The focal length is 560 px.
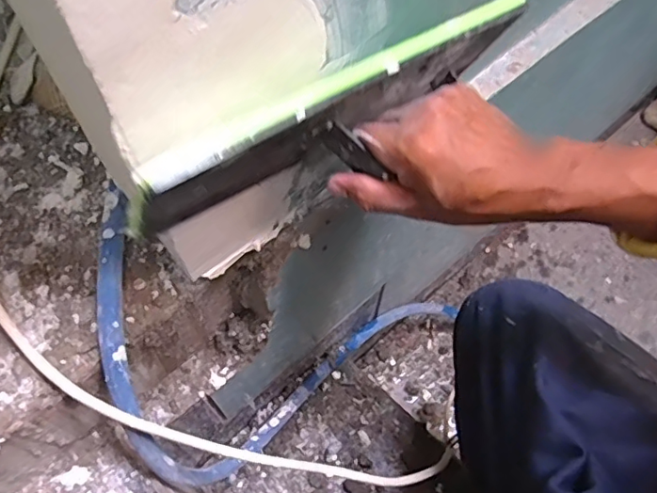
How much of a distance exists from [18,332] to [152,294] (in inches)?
4.19

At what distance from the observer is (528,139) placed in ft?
1.24

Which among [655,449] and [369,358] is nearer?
[655,449]

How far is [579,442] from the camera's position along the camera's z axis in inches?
16.08

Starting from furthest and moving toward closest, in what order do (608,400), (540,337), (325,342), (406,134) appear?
1. (325,342)
2. (540,337)
3. (608,400)
4. (406,134)

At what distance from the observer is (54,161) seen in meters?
0.53

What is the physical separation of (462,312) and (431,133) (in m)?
0.32

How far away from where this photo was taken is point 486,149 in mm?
366

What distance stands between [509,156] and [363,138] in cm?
9.7

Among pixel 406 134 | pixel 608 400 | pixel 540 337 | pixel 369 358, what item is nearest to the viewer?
pixel 406 134

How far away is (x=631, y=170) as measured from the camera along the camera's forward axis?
353 mm

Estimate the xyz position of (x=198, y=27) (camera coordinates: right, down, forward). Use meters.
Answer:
(-0.066, -0.111, 0.288)

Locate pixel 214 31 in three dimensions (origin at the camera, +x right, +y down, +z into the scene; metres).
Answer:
(-0.060, -0.113, 0.296)

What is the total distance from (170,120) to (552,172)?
241mm

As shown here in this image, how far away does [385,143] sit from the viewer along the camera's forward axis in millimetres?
360

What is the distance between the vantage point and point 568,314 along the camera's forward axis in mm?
557

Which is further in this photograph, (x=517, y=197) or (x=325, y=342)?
(x=325, y=342)

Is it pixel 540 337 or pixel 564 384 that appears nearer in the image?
pixel 564 384

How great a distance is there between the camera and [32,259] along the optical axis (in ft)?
1.61

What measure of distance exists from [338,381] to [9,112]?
520 mm

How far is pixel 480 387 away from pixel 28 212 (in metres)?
0.46

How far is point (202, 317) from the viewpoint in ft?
1.77

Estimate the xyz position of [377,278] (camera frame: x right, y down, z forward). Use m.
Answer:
(0.065, 0.043, 0.738)
